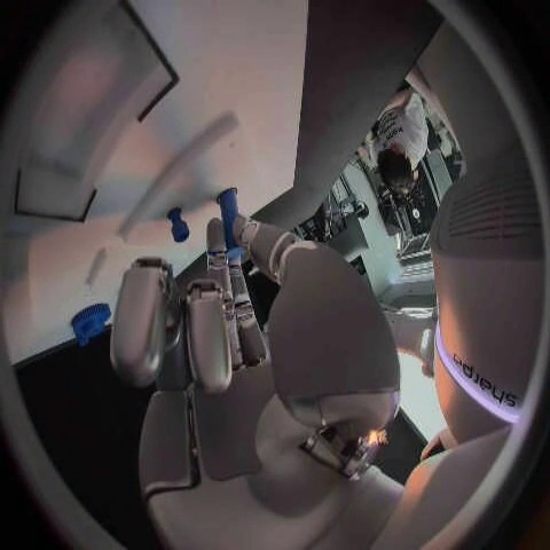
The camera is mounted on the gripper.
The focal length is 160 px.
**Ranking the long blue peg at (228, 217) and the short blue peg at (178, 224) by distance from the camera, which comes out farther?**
long blue peg

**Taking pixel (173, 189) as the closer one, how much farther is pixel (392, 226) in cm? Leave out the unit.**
235.1

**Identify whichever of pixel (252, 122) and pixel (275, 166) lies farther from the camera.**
pixel (275, 166)

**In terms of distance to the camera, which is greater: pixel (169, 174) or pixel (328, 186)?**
pixel (328, 186)

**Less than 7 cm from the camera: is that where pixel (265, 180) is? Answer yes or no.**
No

